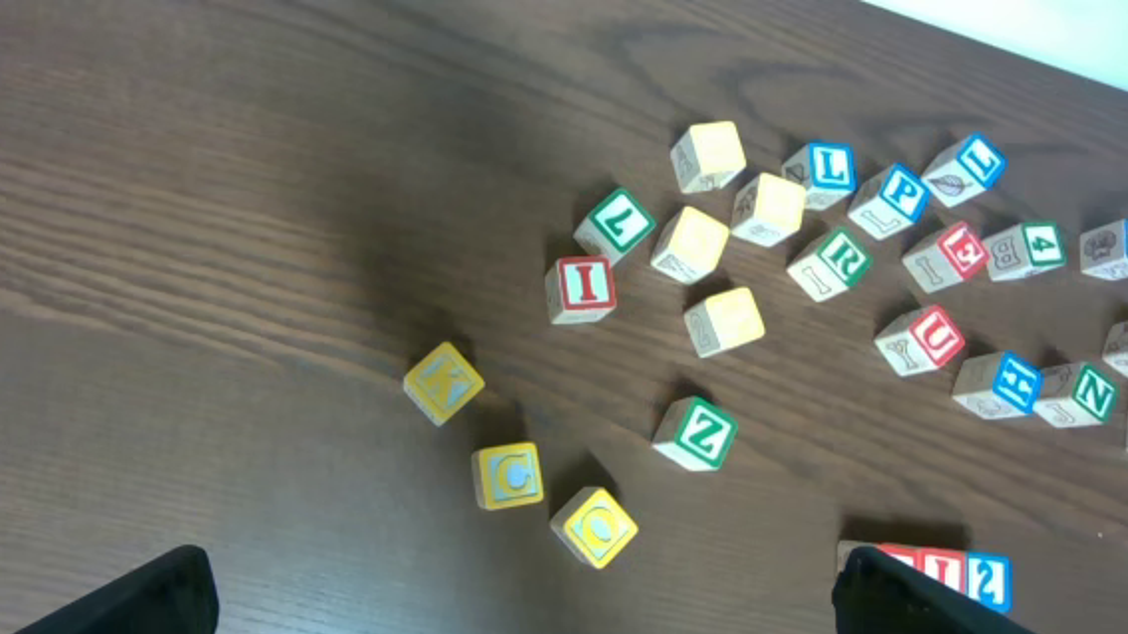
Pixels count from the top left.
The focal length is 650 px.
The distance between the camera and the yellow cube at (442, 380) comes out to 325 millimetres.
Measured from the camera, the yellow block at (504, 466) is 323 millimetres away.
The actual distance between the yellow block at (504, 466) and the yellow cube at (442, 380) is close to 53 millimetres.
